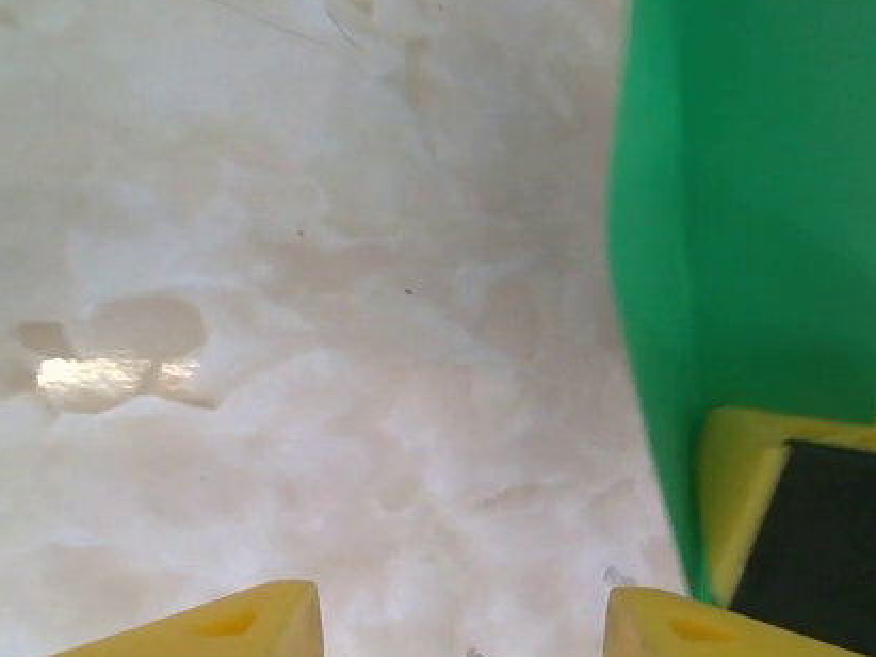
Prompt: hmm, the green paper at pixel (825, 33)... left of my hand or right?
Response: Right

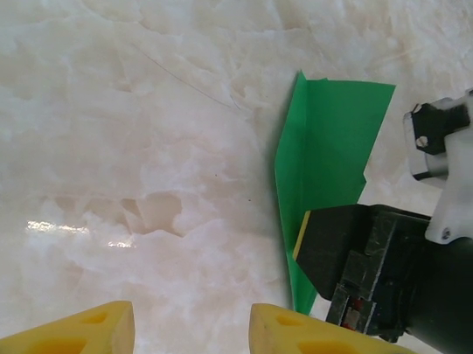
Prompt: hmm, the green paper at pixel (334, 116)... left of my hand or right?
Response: Right

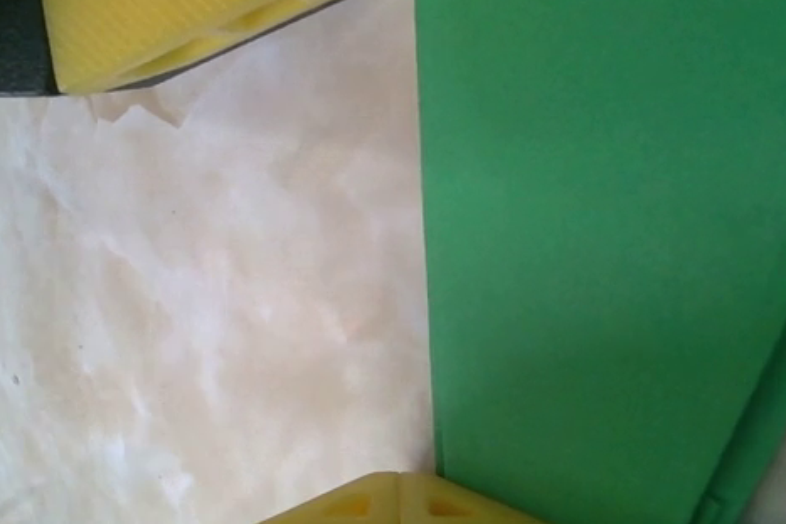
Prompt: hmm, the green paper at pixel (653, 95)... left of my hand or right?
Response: Right

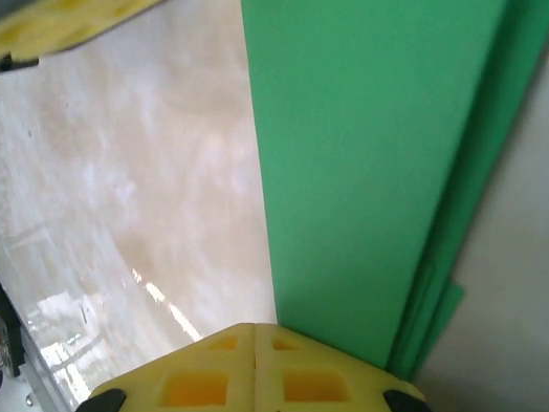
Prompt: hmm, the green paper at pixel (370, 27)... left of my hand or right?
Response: Right

